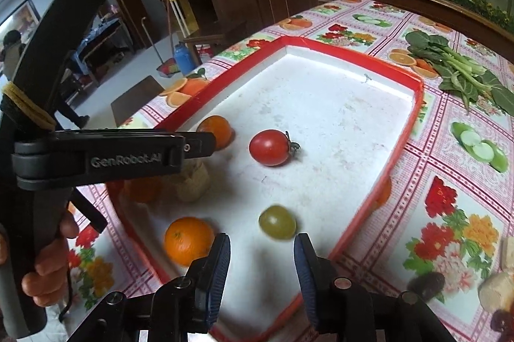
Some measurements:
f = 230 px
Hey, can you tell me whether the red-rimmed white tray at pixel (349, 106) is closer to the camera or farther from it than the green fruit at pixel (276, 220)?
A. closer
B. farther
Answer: B
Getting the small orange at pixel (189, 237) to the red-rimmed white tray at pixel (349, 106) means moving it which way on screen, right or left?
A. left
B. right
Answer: B
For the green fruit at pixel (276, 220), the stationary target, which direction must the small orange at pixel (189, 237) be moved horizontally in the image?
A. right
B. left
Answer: A
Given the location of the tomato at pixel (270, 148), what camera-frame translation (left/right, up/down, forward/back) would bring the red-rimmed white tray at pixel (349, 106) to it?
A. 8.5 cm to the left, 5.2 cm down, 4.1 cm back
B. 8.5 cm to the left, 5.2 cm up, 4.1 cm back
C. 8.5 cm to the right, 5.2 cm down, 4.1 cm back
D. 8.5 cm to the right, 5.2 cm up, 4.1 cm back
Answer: A
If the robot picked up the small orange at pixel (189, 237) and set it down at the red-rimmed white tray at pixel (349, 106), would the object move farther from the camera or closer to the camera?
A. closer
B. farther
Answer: B
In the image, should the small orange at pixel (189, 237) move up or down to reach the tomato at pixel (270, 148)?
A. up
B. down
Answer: A
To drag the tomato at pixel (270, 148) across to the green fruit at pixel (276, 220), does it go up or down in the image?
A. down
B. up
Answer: A
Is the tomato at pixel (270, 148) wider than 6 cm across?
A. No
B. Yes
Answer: A
